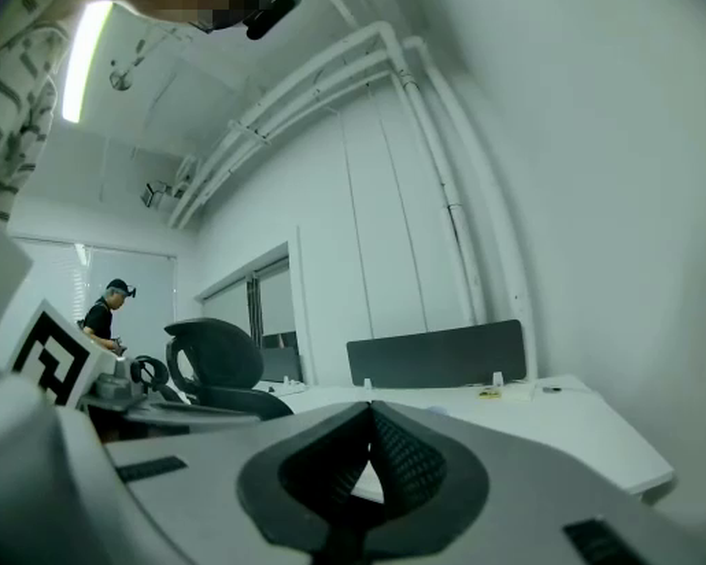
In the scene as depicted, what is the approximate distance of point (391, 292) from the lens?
1074 mm

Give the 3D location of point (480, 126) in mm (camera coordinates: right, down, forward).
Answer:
(663, -870, 888)

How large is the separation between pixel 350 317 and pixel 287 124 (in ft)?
5.51

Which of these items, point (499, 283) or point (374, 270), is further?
point (374, 270)

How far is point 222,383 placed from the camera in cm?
38.0

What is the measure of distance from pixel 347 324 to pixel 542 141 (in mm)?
1441

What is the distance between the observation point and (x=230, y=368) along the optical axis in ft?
1.26

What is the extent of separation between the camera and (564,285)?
2.053 feet

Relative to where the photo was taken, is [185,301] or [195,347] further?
[185,301]

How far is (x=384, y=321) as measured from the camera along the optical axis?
1.08 m

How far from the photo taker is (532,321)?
24.96 inches

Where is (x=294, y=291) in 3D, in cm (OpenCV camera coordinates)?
(-41.2, 5.9, 144.5)

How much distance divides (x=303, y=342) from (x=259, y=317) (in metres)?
0.84

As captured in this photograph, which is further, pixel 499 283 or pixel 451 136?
pixel 451 136

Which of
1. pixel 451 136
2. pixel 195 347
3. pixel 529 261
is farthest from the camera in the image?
pixel 451 136

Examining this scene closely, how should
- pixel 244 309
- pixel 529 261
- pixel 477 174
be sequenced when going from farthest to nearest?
pixel 244 309 → pixel 477 174 → pixel 529 261

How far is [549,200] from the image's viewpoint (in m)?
0.69

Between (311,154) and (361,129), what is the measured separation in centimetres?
45.7

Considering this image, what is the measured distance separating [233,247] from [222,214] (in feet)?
2.25

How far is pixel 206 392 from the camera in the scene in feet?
1.19

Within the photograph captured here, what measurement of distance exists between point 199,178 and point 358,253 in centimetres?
206.0

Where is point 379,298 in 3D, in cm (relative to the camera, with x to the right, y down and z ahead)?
(13.9, 8.4, 111.0)

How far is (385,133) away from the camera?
1.22 meters
